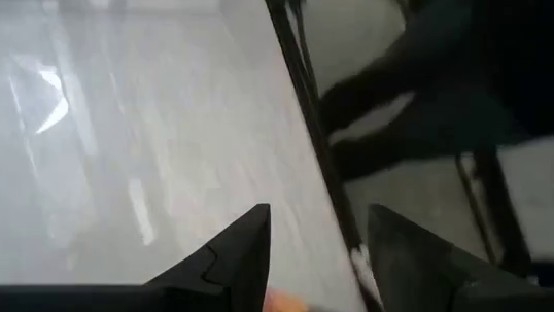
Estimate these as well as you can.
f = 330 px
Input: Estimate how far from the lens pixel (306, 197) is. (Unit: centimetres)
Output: 33.3cm
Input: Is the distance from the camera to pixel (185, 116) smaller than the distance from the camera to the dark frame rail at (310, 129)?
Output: Yes
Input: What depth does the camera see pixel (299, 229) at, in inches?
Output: 12.6in
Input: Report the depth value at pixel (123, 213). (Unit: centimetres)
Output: 25.4cm
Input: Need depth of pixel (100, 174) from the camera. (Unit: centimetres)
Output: 25.3cm
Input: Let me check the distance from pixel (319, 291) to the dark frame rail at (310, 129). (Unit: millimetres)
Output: 163mm
